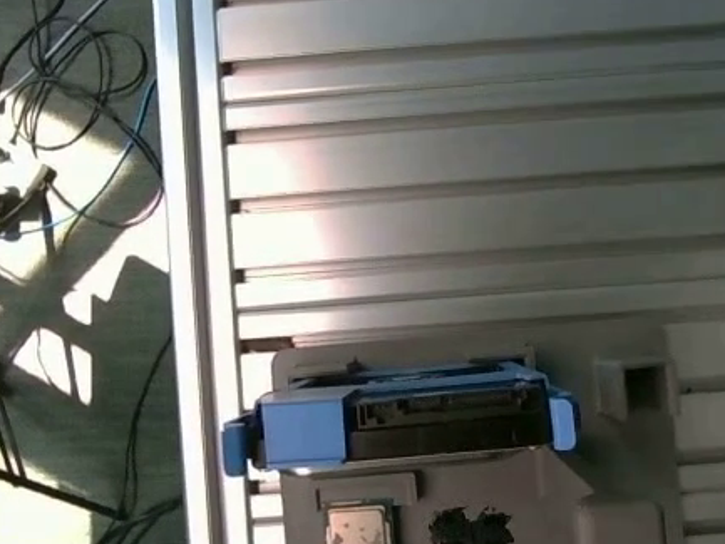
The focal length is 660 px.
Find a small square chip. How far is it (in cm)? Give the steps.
Pixel: (357, 536)
Endpoints: (325, 538), (392, 536)
Size in pixels = √((392 − 325)² + (538 − 536)²) = 67 px
Physical size ≈ 3.5 cm
Distance = focal length × physical size ÷ size in pixels = 660 × 3.5 ÷ 67 = 34.5 cm
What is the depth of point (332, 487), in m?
0.354
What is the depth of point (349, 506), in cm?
35.1
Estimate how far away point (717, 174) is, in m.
0.371
